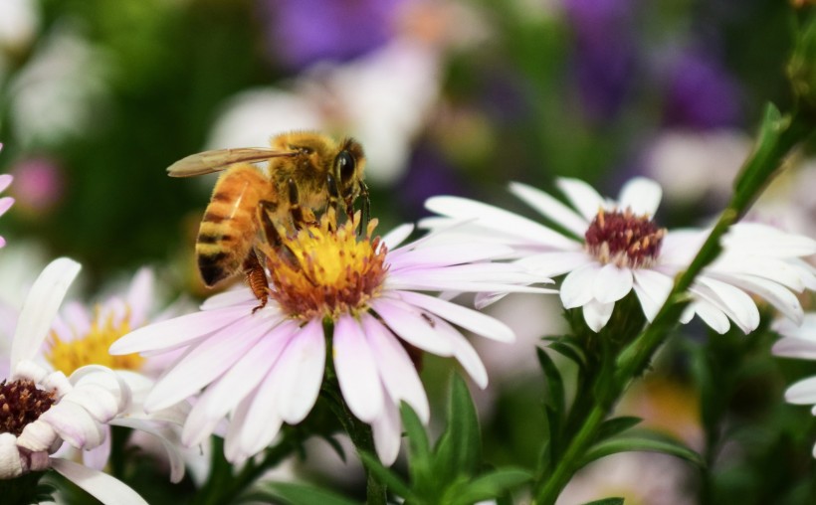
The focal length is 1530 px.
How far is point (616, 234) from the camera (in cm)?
11.0
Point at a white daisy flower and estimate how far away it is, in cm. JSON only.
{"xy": [296, 339], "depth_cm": 9.5}
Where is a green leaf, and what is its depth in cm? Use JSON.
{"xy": [642, 446], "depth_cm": 9.5}
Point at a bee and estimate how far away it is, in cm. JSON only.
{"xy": [269, 199], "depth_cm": 11.8}
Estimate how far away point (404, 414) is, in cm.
8.8
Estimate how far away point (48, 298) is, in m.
0.101
